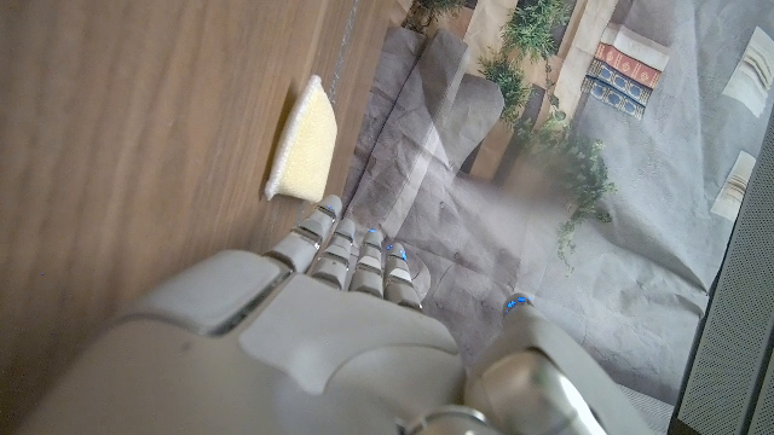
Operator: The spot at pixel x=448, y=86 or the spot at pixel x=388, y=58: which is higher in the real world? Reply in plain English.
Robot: It's the spot at pixel x=448, y=86.
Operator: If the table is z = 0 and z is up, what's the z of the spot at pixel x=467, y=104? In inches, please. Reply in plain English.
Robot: It's 7.4 inches up.
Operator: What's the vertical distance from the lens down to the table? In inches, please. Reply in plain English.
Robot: The camera is at 3.1 inches.
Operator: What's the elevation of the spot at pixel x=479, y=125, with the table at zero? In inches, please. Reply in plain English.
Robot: It's 8.8 inches up.
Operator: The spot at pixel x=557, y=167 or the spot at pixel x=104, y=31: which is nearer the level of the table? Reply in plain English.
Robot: The spot at pixel x=104, y=31 is lower.
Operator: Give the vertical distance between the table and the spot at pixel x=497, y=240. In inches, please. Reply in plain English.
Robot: It's 12.9 inches up.
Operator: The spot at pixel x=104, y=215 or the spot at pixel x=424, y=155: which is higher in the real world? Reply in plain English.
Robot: It's the spot at pixel x=424, y=155.
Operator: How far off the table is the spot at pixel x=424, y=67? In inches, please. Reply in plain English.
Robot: It's 3.5 inches up.
